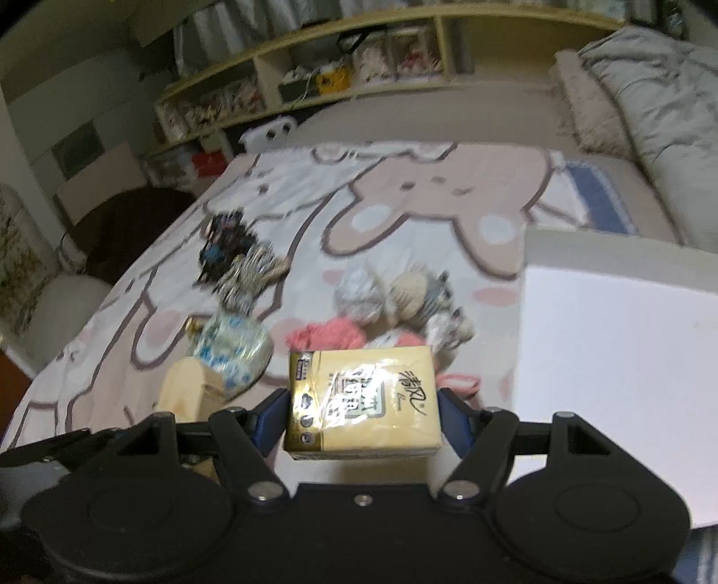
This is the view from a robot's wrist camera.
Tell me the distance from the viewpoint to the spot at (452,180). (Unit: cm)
approx. 47.9 centimeters
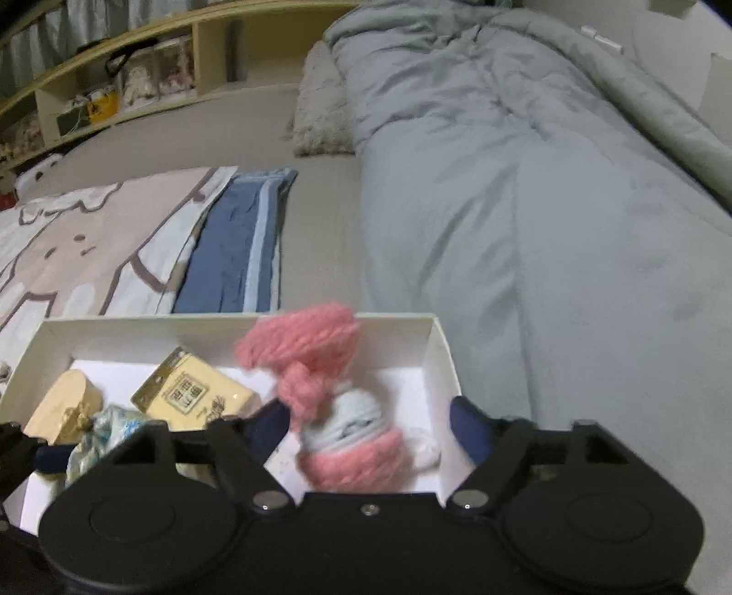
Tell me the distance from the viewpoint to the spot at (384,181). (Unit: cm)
approx. 30.7 centimeters
